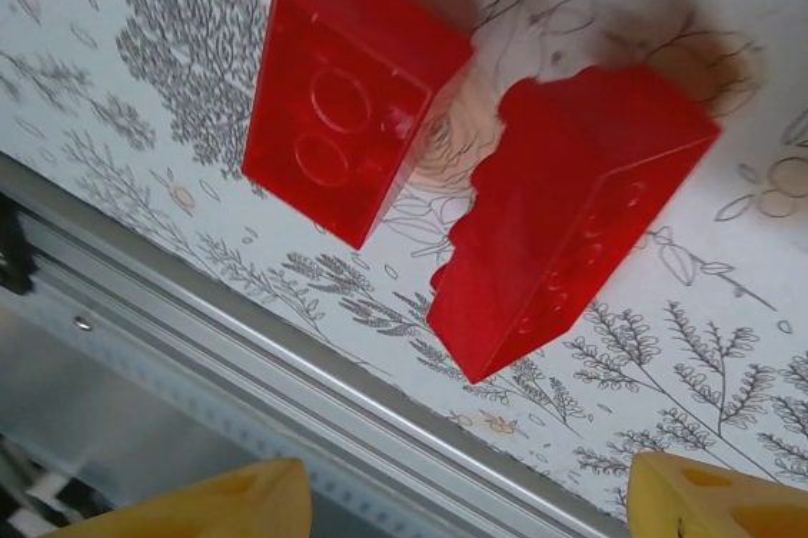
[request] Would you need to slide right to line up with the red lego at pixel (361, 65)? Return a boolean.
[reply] false
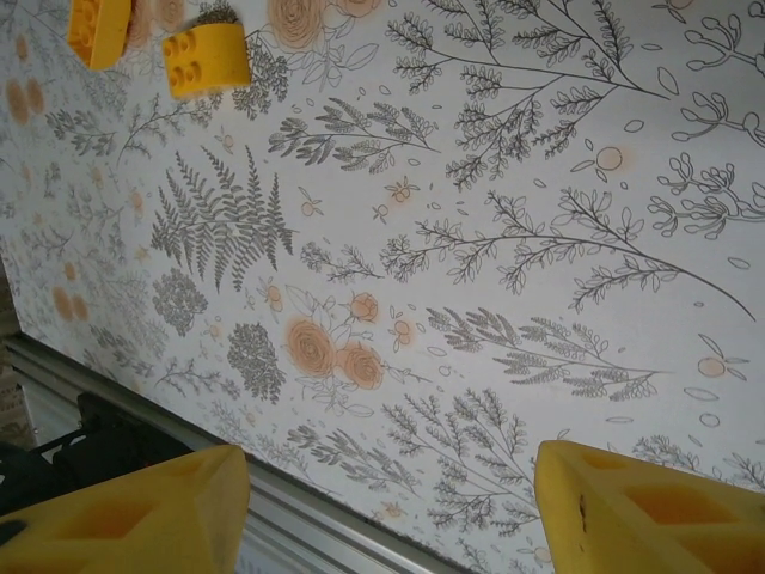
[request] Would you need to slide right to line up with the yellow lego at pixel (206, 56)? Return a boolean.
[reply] false
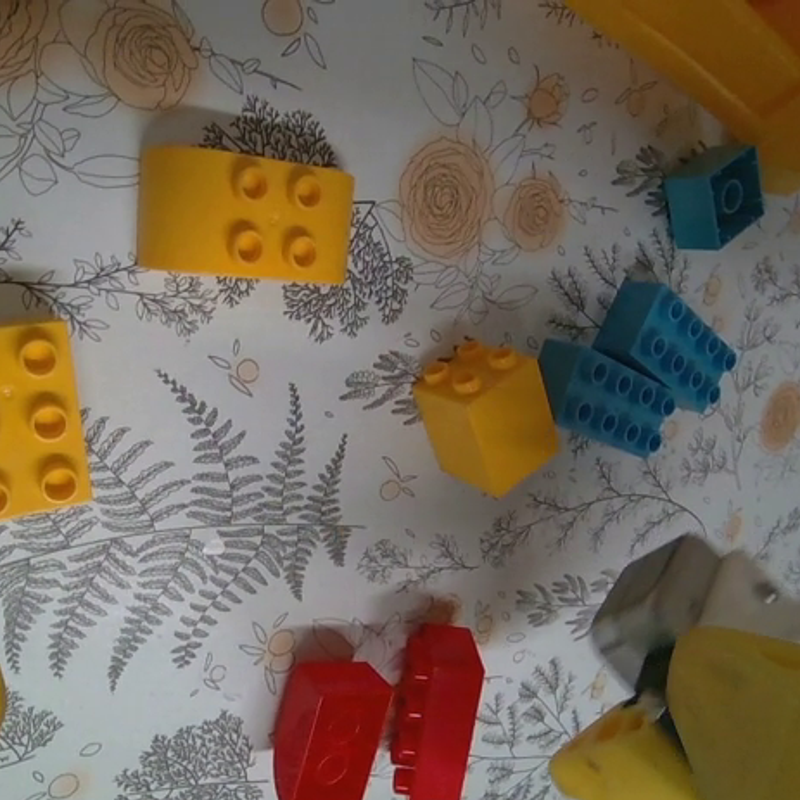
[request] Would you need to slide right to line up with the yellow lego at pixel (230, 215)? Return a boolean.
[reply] false
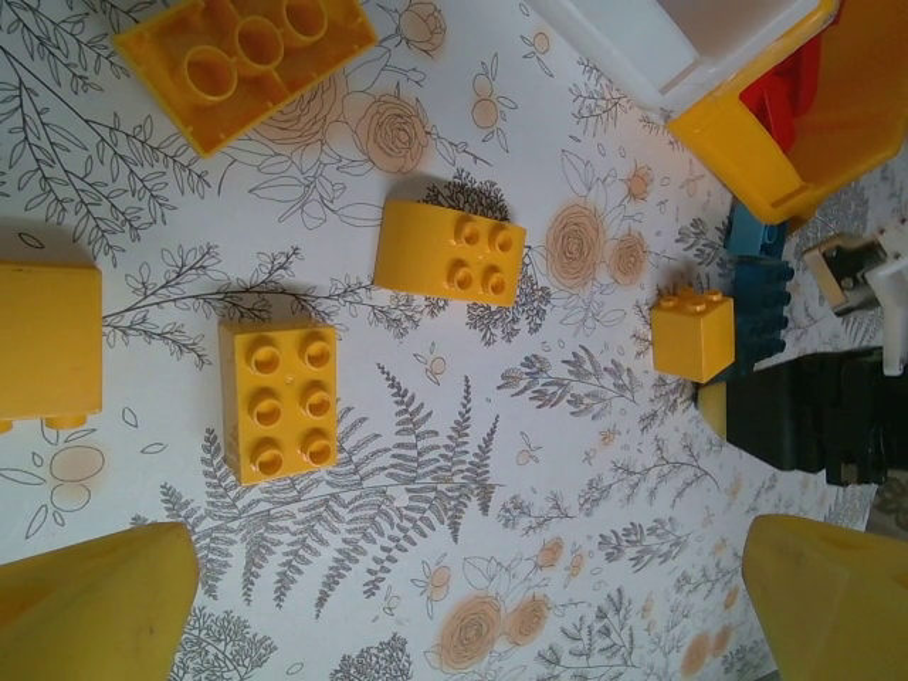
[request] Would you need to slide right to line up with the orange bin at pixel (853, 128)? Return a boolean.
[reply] true
